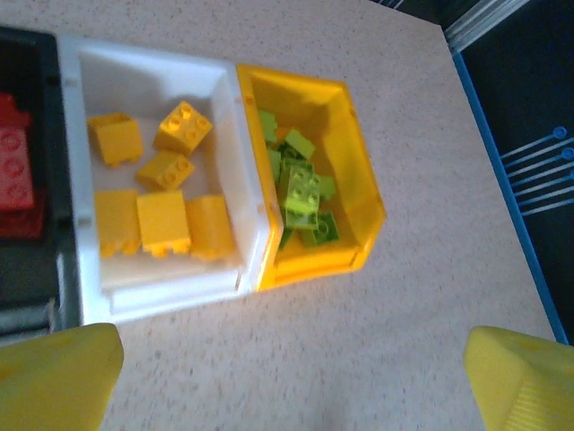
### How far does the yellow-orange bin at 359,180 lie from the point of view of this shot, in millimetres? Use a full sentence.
From where the picture was taken, the yellow-orange bin at 359,180 is about 340 millimetres away.

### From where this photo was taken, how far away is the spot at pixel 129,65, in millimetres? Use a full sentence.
The spot at pixel 129,65 lies at roughly 242 millimetres from the camera.

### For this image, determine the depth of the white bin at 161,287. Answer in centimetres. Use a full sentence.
From the lens, the white bin at 161,287 is about 23.6 centimetres away.

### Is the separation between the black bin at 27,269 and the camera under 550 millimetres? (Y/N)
Y

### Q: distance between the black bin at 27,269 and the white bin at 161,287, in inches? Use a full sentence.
The 3D distance between the black bin at 27,269 and the white bin at 161,287 comes to 3.6 inches.

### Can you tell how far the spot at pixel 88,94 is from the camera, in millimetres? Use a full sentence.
Looking through the camera, the spot at pixel 88,94 is about 257 millimetres away.

